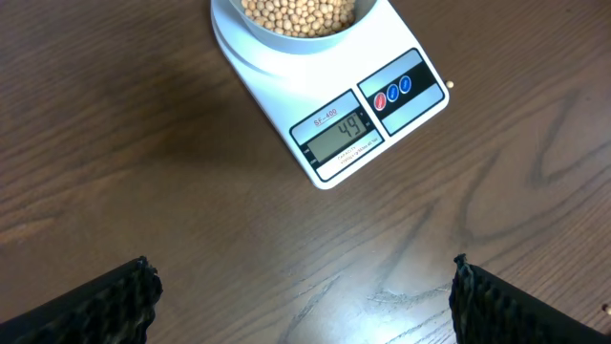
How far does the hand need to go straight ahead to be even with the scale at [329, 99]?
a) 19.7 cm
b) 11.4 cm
a)

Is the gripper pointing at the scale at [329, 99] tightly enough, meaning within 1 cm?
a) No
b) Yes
a)

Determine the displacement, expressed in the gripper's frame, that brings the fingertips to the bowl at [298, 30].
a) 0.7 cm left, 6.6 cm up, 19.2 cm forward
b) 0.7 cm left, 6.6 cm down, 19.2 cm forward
a)

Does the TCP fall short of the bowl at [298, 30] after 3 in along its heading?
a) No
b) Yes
b)

